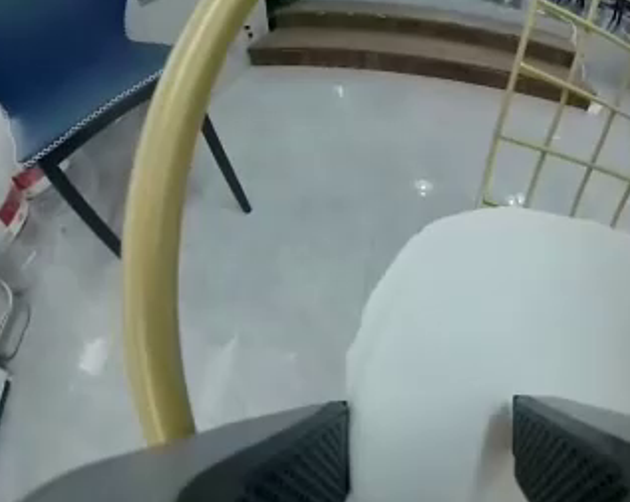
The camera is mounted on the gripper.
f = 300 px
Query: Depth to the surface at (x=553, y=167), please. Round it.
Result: About 0.82 m.
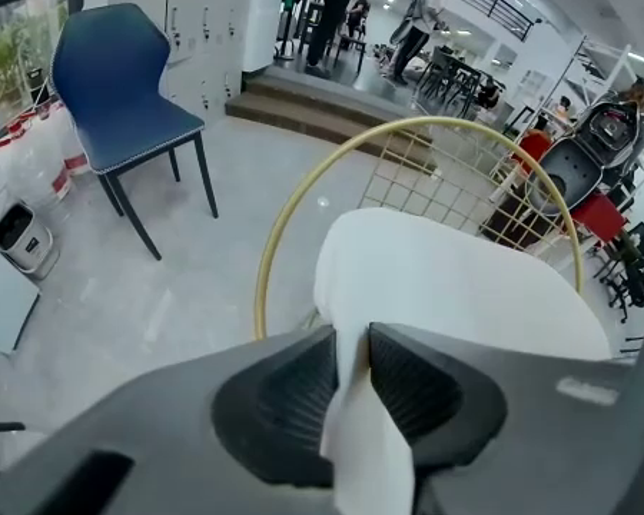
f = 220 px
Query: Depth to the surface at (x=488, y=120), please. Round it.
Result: About 2.87 m.
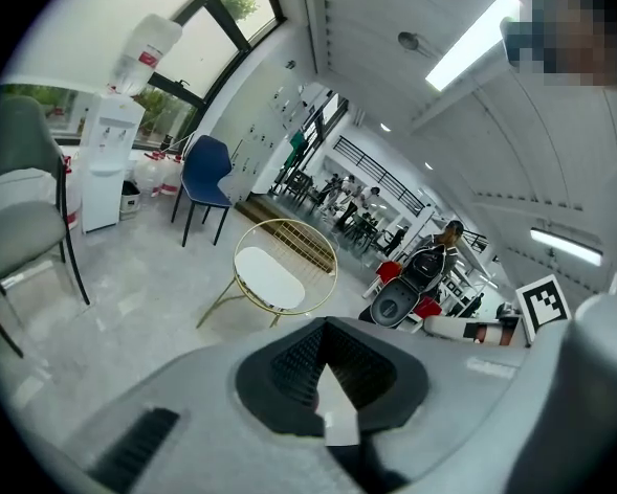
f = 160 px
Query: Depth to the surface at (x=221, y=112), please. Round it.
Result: About 1.32 m.
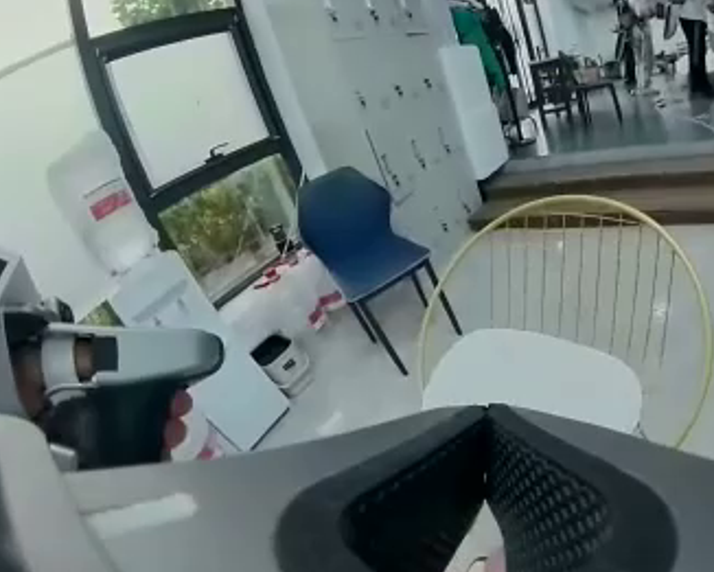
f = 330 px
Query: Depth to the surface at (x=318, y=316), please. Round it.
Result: About 1.83 m.
